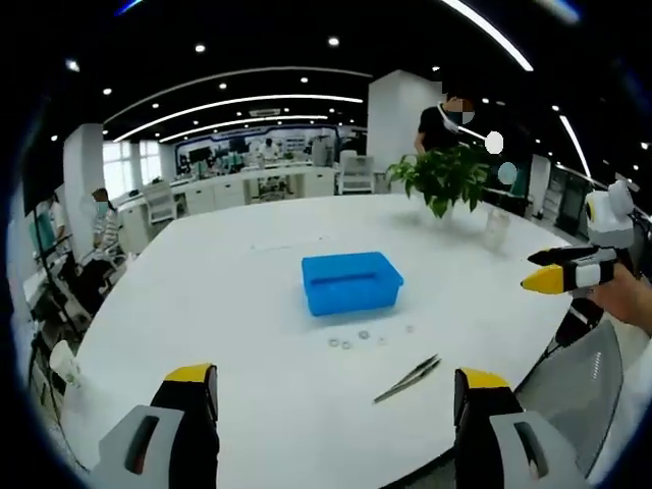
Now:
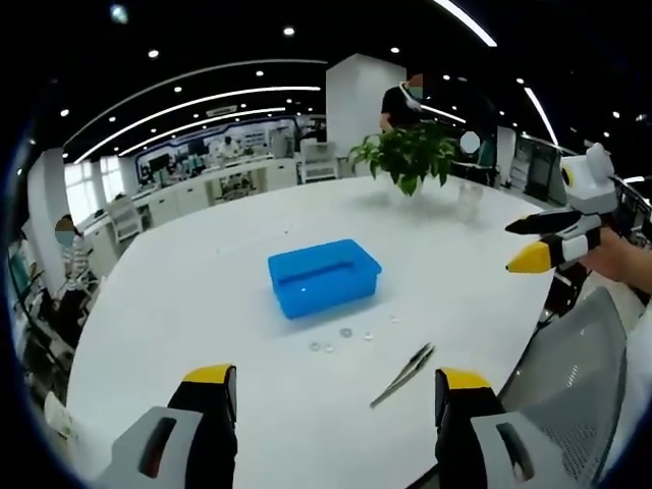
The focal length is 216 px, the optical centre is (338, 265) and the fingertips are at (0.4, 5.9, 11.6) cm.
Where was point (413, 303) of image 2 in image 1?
[428, 316]
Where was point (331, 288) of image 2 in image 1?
[357, 294]
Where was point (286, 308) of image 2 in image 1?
[313, 306]
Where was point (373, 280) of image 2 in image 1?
[395, 291]
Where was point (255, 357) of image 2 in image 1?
[274, 348]
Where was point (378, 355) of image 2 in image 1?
[389, 358]
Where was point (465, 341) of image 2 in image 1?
[472, 358]
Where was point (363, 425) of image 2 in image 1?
[364, 419]
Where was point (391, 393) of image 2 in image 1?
[394, 394]
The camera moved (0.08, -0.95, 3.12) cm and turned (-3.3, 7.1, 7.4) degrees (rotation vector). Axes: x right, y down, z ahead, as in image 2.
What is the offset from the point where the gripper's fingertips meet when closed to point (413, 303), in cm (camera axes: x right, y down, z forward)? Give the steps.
In image 1: (428, 316)
Lens distortion: too large to triangulate
Depth by eye: about 34.1 cm
Right of the camera: about 12.5 cm
Down from the camera: about 6.2 cm
From the fingertips = (right, down, depth) - fingertips = (12.5, 6.2, 34.1) - (0.4, 5.9, 11.6) = (12.1, 0.3, 22.5) cm
Would the fingertips close on that exact spot? no
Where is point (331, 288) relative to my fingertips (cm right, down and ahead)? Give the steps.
In image 1: (357, 294)
Lens distortion: small
Without the rotation = (357, 294) rotated by (3.3, -7.1, -7.4) degrees = (333, 280)
Parallax in y = 280 - 288 = -8 px, too small to triangulate
Depth by eye: about 31.6 cm
Right of the camera = (x - centre x) * depth / focal length = (331 - 338) * 31.6 / 216 = -1.0 cm
Down from the camera = (y - centre y) * depth / focal length = (288 - 265) * 31.6 / 216 = 3.4 cm
From the fingertips = (right, down, depth) - fingertips = (-1.0, 3.4, 31.6) - (0.4, 5.9, 11.6) = (-1.4, -2.5, 20.0) cm
Would the fingertips close on that exact spot? no
